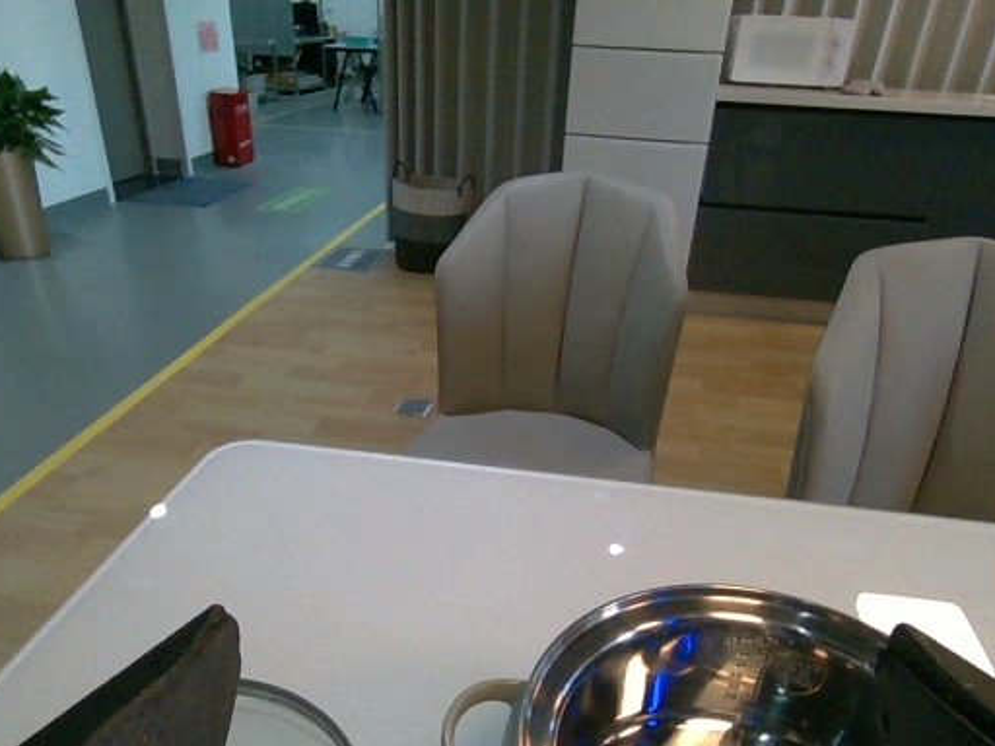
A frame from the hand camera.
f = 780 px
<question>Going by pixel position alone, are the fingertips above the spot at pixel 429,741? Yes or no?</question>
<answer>Yes</answer>
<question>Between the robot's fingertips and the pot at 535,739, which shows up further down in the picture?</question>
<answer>The pot at 535,739</answer>
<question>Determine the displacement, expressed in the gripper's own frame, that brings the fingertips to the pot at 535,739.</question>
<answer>Right 0.6 inches, then down 8.6 inches, then forward 6.9 inches</answer>
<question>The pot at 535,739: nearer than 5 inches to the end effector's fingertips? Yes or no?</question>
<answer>No</answer>
